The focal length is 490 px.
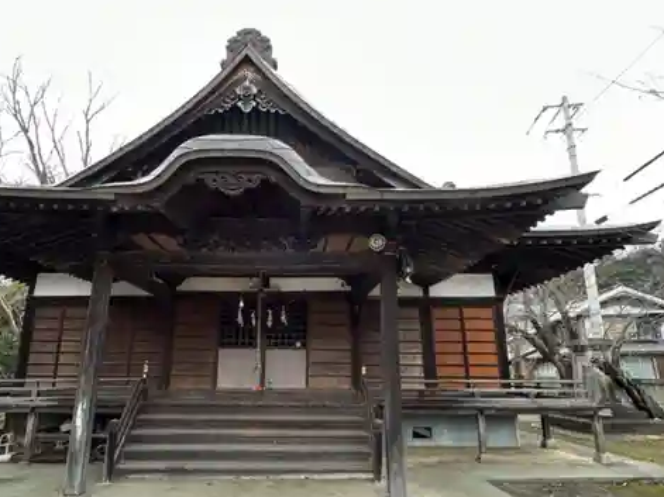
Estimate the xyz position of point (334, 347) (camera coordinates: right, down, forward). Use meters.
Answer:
(0.03, 1.94, 9.57)

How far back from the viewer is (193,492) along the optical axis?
5913 mm

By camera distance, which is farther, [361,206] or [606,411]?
[606,411]

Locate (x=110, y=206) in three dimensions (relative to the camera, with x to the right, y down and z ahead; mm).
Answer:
(-2530, -482, 5442)

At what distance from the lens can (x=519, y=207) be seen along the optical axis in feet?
18.8

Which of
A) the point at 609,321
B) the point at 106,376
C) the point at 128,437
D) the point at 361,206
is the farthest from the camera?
the point at 609,321

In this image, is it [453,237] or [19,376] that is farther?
[19,376]

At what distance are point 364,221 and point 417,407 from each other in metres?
4.51

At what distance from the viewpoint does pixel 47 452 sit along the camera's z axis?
862 centimetres

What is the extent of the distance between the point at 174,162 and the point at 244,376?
5.32m

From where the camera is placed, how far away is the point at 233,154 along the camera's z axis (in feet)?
17.6

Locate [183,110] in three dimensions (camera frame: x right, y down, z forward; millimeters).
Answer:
(-2408, -2222, 7889)

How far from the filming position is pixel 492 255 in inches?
375

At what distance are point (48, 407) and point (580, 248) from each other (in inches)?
375

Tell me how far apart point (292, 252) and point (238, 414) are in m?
2.92

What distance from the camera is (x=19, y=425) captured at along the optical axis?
8.96 m

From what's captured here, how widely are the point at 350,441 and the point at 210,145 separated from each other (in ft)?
15.2

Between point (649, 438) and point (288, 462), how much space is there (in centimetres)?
964

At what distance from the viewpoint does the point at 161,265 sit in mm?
6401

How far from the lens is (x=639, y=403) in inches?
583

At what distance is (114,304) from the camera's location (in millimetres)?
9560

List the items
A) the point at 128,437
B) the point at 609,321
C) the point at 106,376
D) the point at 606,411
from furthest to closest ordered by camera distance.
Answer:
the point at 609,321 → the point at 606,411 → the point at 106,376 → the point at 128,437
